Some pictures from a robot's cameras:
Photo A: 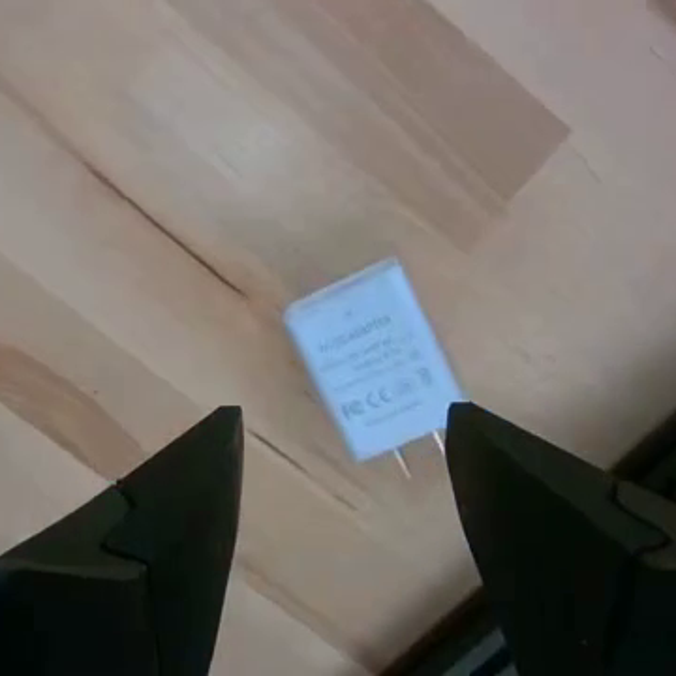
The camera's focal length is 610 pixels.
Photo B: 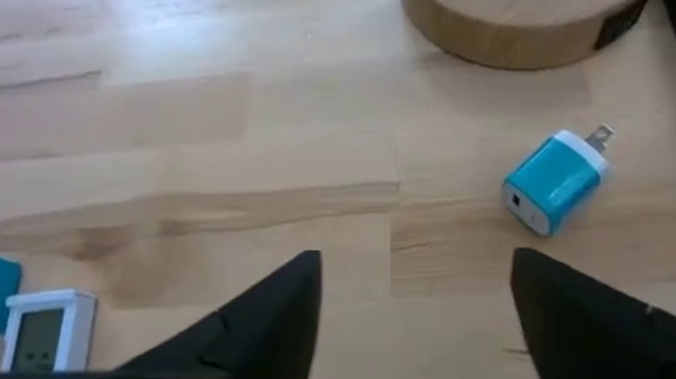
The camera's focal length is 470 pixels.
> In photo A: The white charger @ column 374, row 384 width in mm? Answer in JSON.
{"result_mm": 35}
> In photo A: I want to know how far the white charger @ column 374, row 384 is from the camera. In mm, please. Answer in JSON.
{"result_mm": 170}
